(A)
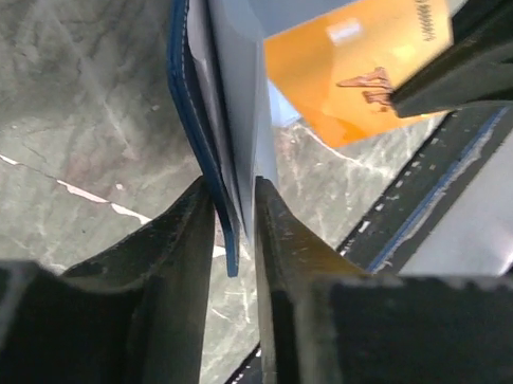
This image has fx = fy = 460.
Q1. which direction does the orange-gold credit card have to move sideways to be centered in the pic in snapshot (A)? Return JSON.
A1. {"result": "left"}

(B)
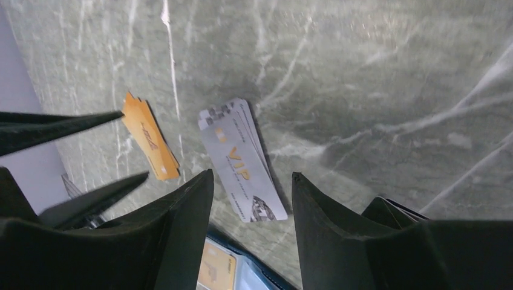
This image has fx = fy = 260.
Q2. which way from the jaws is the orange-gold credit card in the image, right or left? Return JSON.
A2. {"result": "left"}

